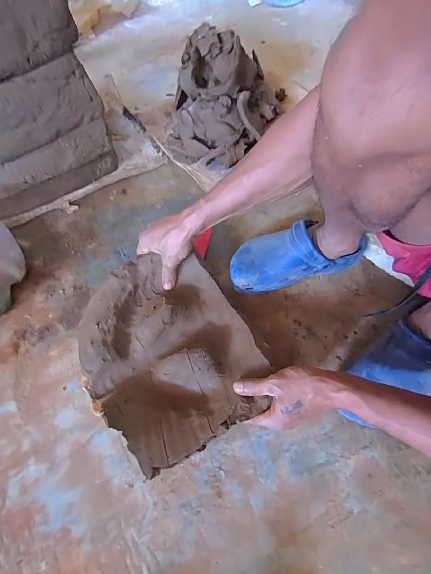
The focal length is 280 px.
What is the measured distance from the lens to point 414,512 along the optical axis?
0.367m

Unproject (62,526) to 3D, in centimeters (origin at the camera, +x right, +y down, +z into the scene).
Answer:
(-21.0, 33.0, 36.8)

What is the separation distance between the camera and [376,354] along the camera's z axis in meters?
0.413

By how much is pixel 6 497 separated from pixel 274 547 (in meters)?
0.381

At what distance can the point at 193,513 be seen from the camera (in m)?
0.371

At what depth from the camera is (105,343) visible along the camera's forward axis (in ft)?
1.420

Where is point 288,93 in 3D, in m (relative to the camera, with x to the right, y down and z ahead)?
(0.204, -0.543, 0.824)

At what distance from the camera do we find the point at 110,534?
0.363 m

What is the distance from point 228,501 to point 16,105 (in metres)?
0.698

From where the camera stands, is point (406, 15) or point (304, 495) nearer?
point (406, 15)

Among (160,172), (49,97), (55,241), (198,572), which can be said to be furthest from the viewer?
(160,172)

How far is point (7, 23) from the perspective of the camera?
403 millimetres

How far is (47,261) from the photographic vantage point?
587 millimetres

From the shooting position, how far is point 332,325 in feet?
1.645

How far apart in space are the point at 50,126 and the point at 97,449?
56.5cm

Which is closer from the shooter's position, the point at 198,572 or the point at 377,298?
the point at 198,572

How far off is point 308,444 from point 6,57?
72.6cm

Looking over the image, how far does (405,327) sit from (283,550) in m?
0.346

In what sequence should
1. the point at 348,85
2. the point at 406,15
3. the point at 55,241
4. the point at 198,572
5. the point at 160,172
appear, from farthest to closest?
the point at 160,172 > the point at 55,241 > the point at 198,572 > the point at 348,85 > the point at 406,15

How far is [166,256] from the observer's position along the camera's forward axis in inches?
17.15

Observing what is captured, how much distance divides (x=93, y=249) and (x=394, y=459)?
2.104ft

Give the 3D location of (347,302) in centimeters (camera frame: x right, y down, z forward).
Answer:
(24.2, 2.9, 52.0)
